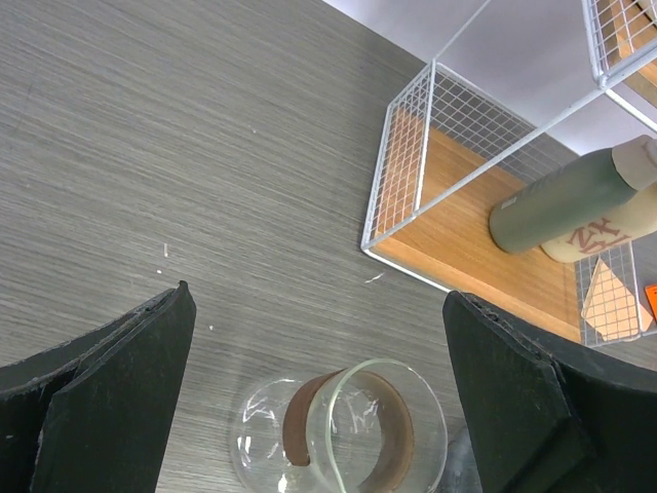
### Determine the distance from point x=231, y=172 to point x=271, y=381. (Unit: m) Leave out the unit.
0.178

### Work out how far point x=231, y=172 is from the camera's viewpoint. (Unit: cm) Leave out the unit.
38.4

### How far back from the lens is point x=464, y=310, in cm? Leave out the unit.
12.9

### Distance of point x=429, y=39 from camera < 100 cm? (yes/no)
Yes.

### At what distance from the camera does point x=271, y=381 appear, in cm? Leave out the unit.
33.4

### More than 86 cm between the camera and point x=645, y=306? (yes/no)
No.

